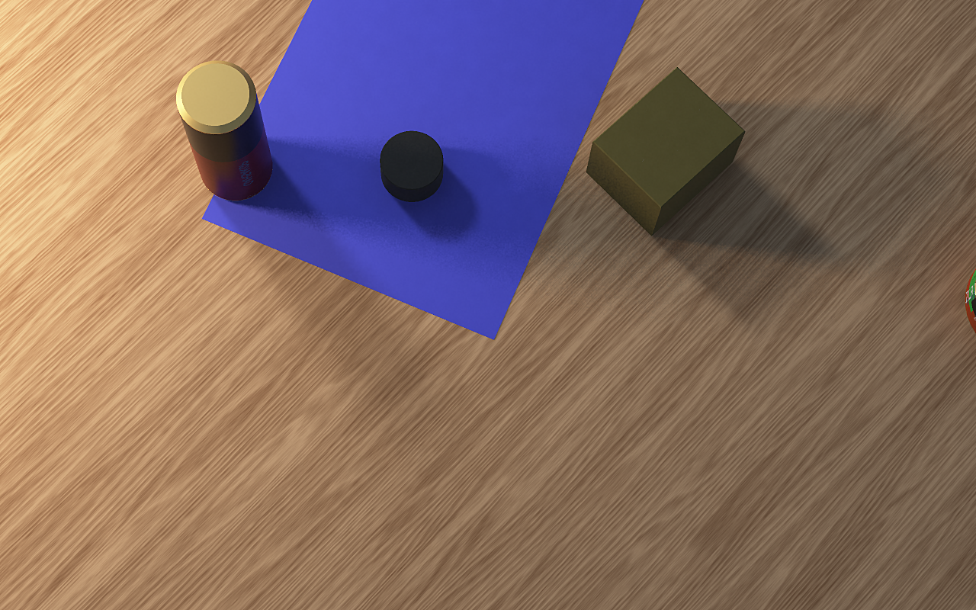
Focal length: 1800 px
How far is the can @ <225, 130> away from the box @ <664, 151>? 0.31 meters.
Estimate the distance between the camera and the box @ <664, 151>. 1.27 meters.
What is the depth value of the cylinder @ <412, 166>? 1.30 meters.
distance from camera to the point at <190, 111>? 1.19 meters.
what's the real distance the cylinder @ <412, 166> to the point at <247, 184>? 0.12 meters.
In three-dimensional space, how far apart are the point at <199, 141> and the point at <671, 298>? 0.35 meters.
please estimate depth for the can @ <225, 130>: 1.19 meters.
